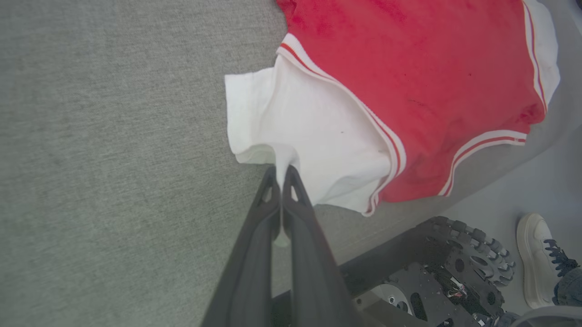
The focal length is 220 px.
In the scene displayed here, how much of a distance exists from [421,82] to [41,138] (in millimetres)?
269

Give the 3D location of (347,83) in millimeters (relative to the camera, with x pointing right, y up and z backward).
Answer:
(41, 53, -160)

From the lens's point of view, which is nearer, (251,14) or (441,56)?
(251,14)

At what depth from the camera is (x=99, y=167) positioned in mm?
125

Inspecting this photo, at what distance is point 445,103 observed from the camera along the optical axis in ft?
0.628

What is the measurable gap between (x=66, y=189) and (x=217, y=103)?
98 millimetres

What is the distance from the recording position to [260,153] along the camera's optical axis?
14.6 cm

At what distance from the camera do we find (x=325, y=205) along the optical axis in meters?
0.167

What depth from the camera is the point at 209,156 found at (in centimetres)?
14.3

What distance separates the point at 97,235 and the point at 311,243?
5.11 inches

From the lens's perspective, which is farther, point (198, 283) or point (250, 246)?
point (198, 283)

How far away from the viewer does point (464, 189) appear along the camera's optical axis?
229mm

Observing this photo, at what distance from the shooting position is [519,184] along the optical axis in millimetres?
694

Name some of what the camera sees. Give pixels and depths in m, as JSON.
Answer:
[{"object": "white sleeve", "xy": [308, 136], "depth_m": 0.151}]

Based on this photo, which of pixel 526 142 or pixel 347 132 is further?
pixel 526 142

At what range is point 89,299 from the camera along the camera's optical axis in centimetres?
11.9

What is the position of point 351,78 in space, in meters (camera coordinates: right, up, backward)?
(0.046, 0.058, -0.165)

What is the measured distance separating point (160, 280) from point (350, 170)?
0.134 m
